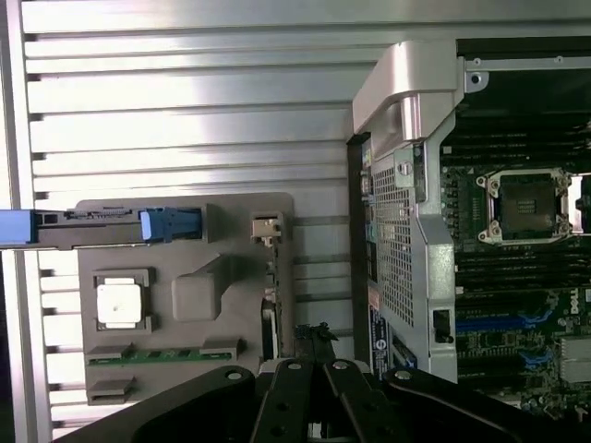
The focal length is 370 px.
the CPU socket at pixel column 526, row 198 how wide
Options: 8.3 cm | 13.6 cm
8.3 cm
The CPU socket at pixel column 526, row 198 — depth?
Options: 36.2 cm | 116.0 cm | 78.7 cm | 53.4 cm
36.2 cm
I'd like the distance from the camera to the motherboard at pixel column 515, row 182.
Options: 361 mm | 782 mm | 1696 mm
361 mm
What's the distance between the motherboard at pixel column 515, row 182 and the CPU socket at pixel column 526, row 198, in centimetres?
2.0 cm.
